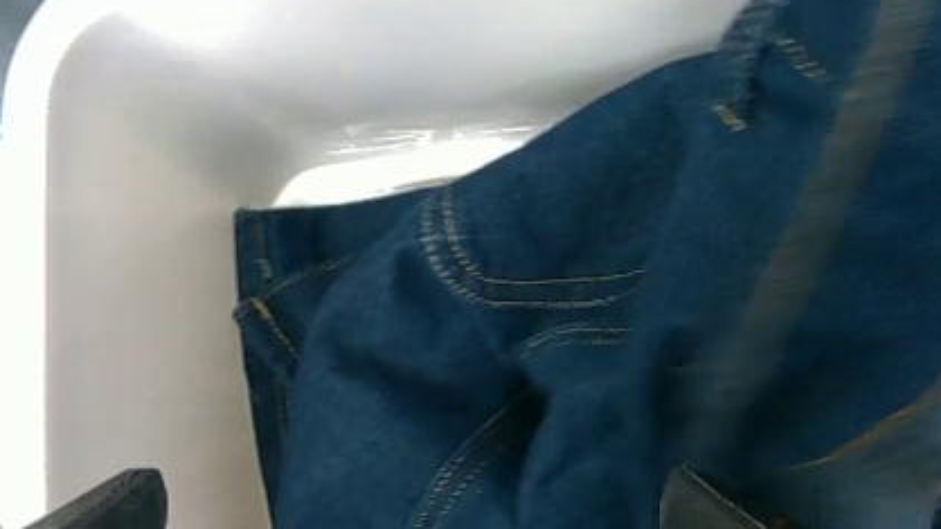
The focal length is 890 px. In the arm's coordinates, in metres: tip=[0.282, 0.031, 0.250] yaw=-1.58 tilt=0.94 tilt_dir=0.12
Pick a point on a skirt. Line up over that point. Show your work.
Skirt: at (593, 413)
Where the gripper would land: (493, 463)
Offset right in the image ≈ 0.031 m
Offset up in the image ≈ 0.014 m
Image right, in the arm's axes = (cos(yaw), sin(yaw)) = (cos(-1.58), sin(-1.58)) = (-0.009, -1.000)
Image up, in the arm's axes = (-sin(yaw), cos(yaw)) = (1.000, -0.009)
Move = offset right · image right + offset up · image up = 0.031 · (-0.009, -1.000) + 0.014 · (1.000, -0.009) = (0.014, -0.031) m
Goal = tip + move = (0.282, 0.031) + (0.014, -0.031) = (0.296, 0.000) m
Distance to move = √(0.014² + (-0.031)²) = 0.034 m
Lined up to begin with (within 0.02 m)? 0.034 ≥ 0.02, so no
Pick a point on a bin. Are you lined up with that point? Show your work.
Bin: at (120, 278)
Where the gripper would land: (493, 463)
Offset right in the image ≈ -0.118 m
Offset up in the image ≈ 0.061 m
Image right, in the arm's axes = (cos(yaw), sin(yaw)) = (cos(-1.58), sin(-1.58)) = (-0.009, -1.000)
Image up, in the arm's axes = (-sin(yaw), cos(yaw)) = (1.000, -0.009)
Move = offset right · image right + offset up · image up = -0.118 · (-0.009, -1.000) + 0.061 · (1.000, -0.009) = (0.062, 0.117) m
Goal = tip + move = (0.282, 0.031) + (0.062, 0.117) = (0.344, 0.148) m
Distance to move = √(0.062² + 0.117²) = 0.132 m
Lined up (within 0.02 m)? 0.132 ≥ 0.02, so no
